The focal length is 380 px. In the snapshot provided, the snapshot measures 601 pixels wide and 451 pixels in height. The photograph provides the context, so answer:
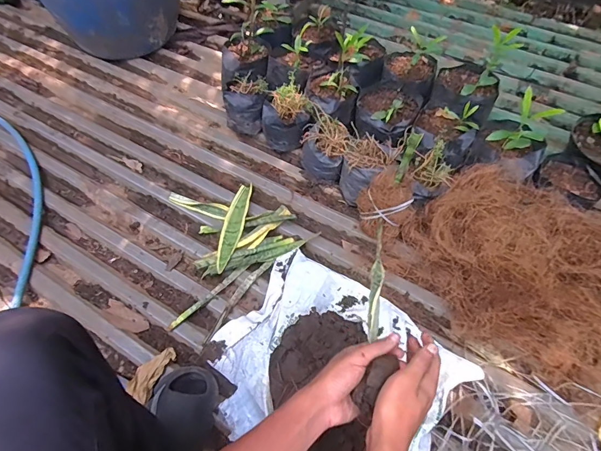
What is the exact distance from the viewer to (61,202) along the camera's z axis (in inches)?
36.71

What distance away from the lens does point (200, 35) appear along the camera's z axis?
132.5 centimetres

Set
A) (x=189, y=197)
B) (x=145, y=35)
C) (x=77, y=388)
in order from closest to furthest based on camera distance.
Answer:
(x=77, y=388), (x=189, y=197), (x=145, y=35)

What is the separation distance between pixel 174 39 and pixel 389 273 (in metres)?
1.103

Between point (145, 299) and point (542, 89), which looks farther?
point (542, 89)

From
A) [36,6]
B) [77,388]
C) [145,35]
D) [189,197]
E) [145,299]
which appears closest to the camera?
[77,388]

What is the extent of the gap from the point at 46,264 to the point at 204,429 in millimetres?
521

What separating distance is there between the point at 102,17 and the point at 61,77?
0.301 meters

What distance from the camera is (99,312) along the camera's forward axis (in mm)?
785

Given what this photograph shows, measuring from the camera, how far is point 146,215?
0.914 meters

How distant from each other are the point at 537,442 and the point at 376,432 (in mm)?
443

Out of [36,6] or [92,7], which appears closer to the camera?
[92,7]

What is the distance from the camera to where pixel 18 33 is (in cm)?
128.2

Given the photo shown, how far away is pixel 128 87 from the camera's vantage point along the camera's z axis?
1.171 m

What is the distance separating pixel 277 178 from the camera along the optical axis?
0.996 metres

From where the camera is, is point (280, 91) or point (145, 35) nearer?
point (280, 91)

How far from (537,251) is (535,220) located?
0.070 m

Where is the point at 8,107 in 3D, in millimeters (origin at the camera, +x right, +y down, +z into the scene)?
(-909, -367, 1091)

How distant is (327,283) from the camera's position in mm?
794

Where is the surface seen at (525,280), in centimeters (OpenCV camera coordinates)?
(39.7, 9.6, 71.3)

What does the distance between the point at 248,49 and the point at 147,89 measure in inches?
14.37

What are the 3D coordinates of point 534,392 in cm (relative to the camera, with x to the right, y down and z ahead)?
(41.9, 30.0, 73.3)

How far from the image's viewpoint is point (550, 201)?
783 mm
